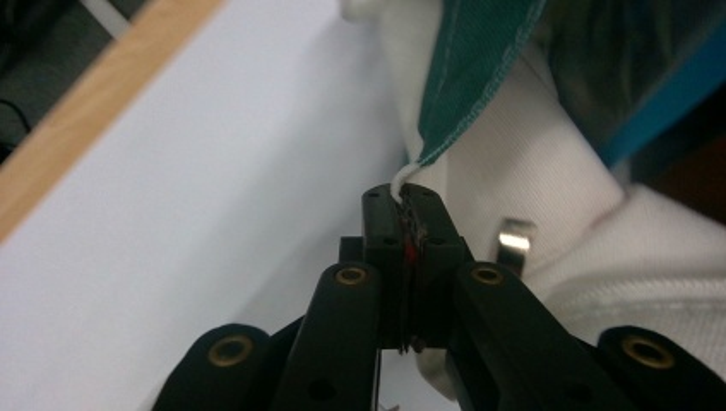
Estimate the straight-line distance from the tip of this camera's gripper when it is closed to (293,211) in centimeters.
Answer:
7.8

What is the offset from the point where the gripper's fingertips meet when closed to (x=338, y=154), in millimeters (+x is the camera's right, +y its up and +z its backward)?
(-22, 26, -66)

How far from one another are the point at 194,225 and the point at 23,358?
0.396 ft

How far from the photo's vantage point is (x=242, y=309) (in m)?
0.17

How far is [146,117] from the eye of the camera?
0.22 m

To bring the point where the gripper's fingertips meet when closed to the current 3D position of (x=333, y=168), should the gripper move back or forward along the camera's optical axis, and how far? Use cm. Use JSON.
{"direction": "forward", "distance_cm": 6.5}

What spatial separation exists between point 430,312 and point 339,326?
0.03 m

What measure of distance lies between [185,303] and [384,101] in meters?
0.14

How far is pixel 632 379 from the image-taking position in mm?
53

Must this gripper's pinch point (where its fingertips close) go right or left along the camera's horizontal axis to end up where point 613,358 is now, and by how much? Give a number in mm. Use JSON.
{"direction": "right", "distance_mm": 28}

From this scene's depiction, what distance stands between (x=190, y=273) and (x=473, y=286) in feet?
0.51

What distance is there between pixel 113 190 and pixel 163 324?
85 millimetres

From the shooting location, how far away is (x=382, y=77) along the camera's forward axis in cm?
18.1

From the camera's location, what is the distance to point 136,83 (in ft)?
0.83

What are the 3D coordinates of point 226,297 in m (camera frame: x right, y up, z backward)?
(-0.064, -0.043, -0.175)

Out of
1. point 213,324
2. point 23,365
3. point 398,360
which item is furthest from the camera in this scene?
point 23,365

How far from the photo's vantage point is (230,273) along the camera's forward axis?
178 mm

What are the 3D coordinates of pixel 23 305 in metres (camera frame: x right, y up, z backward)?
(-0.191, -0.056, -0.208)

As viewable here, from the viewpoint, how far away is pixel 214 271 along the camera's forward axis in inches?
7.11

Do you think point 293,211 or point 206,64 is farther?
point 206,64

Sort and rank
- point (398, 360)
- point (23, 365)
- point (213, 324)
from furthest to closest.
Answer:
1. point (23, 365)
2. point (213, 324)
3. point (398, 360)

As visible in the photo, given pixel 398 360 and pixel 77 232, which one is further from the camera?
pixel 77 232

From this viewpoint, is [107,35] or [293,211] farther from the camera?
[107,35]

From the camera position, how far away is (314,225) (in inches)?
6.78

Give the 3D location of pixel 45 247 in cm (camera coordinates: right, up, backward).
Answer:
(-18.5, -2.4, -21.4)

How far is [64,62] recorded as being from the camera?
4.059 ft

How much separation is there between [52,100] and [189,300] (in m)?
1.44
